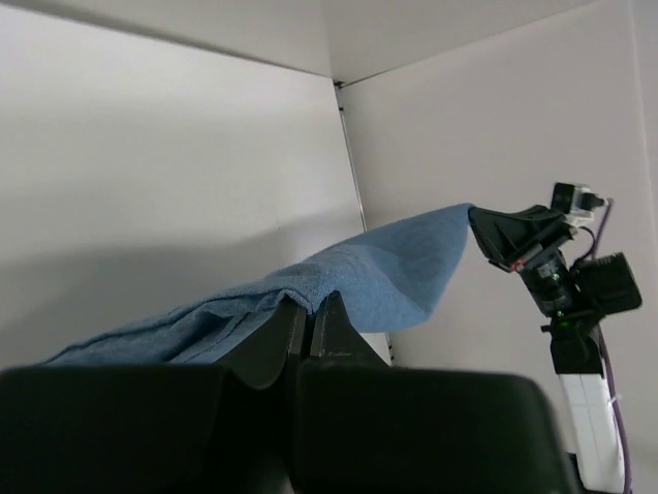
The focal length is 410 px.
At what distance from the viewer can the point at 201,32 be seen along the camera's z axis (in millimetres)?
571

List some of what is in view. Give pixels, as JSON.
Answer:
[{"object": "cloth", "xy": [350, 278]}]

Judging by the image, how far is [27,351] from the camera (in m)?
0.387

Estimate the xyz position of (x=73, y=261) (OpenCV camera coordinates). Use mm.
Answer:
(-271, 16, 427)

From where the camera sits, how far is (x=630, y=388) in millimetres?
775

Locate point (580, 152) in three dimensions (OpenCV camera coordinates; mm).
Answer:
(477, -179, 764)

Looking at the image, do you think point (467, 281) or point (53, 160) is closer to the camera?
point (53, 160)

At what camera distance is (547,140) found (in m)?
0.790

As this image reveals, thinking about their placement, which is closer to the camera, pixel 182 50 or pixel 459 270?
pixel 182 50

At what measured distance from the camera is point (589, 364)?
1.768ft

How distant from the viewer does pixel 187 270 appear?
54.5 cm

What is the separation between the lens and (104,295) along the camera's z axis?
452 millimetres

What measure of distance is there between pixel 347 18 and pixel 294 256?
1.300 feet

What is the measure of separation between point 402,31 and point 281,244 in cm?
42.5

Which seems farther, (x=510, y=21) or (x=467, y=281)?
(x=467, y=281)

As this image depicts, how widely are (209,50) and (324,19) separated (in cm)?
18.6

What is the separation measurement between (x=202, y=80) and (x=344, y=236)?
424mm

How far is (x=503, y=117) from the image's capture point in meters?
0.825
